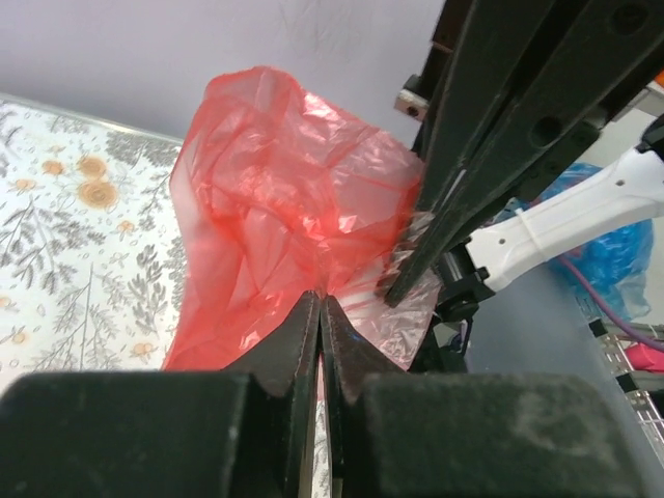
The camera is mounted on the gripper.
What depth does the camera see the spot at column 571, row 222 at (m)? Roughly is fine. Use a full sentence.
The range from the camera to the spot at column 571, row 222 is 0.40 m.
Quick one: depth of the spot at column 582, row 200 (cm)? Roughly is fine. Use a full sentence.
Looking through the camera, the spot at column 582, row 200 is about 40 cm away.
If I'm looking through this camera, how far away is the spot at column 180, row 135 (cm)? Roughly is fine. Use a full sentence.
The distance from the camera to the spot at column 180, row 135 is 59 cm.
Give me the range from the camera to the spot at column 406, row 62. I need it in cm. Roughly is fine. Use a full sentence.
The spot at column 406, row 62 lies at roughly 56 cm from the camera.
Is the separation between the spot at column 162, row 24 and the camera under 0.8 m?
Yes
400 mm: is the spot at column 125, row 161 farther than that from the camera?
Yes
